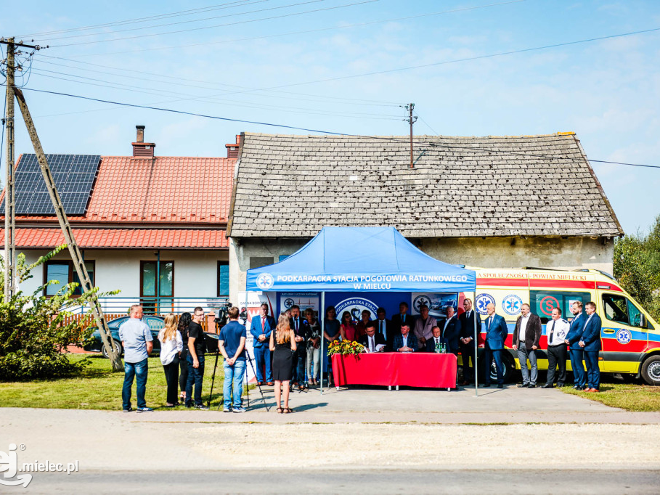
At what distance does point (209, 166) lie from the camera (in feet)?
114

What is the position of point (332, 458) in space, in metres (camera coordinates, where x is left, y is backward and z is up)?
(-0.03, -8.87, -2.63)

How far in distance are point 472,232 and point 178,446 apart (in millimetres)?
14212

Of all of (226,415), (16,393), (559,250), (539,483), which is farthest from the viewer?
(559,250)

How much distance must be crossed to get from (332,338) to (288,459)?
715 cm

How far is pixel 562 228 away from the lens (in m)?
22.0

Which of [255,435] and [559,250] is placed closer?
[255,435]

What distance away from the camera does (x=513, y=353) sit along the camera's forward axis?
55.1 ft

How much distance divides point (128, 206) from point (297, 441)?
23601 millimetres

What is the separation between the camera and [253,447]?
9.53 meters

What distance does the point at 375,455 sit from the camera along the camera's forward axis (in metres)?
9.05

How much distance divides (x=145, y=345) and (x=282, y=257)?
1031 cm

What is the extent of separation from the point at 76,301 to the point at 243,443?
8895 mm

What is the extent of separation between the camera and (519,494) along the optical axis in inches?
284

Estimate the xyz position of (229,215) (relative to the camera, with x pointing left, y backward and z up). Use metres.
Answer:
(3.13, -22.25, 0.99)

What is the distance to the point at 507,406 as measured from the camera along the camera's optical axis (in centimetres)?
1335

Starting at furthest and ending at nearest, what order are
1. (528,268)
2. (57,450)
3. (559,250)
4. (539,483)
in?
(559,250) > (528,268) > (57,450) > (539,483)

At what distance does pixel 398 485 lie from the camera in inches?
298

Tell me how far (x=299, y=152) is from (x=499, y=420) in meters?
15.5

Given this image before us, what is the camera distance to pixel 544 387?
52.5 ft

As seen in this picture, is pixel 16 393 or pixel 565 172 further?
pixel 565 172

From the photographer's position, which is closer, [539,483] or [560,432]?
[539,483]

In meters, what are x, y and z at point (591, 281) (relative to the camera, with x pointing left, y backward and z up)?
(-6.19, -16.91, -0.82)
